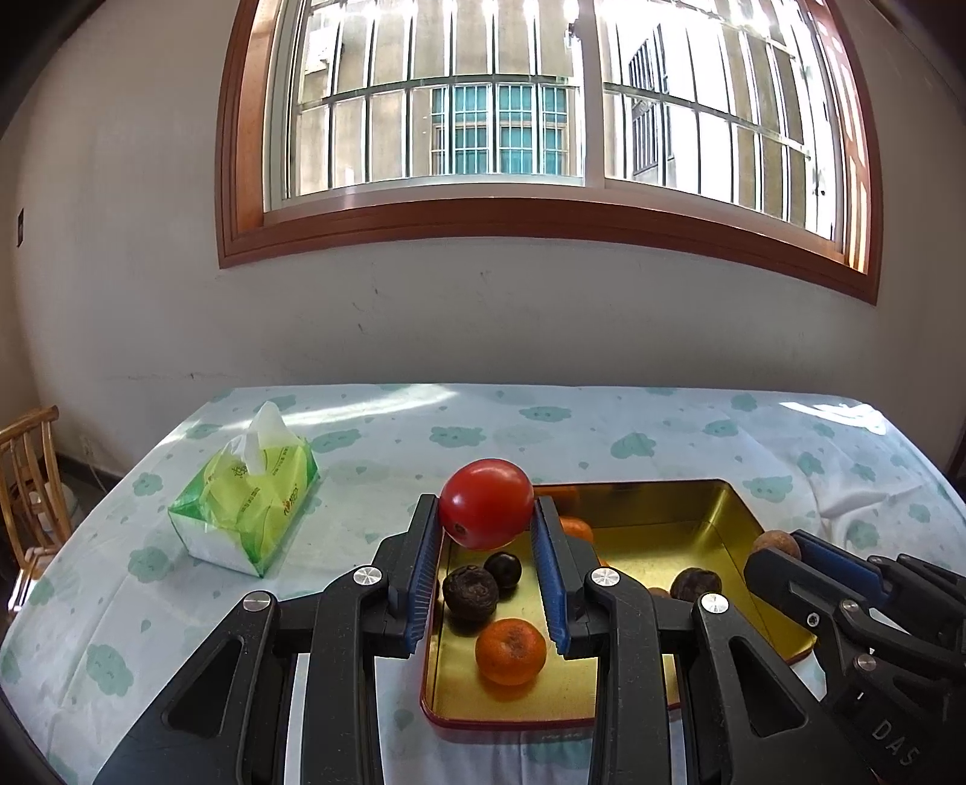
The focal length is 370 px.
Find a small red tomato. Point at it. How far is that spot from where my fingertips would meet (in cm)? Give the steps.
Where the fingertips would meet: at (484, 506), depth ≈ 13.1 cm
Small red tomato: at (488, 500), depth ≈ 10.6 cm
Ahead = object depth − fingertip depth = 10.6 − 13.1 = -2.5 cm
Right of the fingertips ≈ 0.1 cm
Down from the fingertips ≈ -0.8 cm
Straight-line distance = √(ahead² + right² + down²) = √((-2.5)² + 0.1² + (-0.8)²) = 2.6 cm
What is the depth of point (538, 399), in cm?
51.4
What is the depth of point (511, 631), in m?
0.182
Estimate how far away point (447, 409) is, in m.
0.490
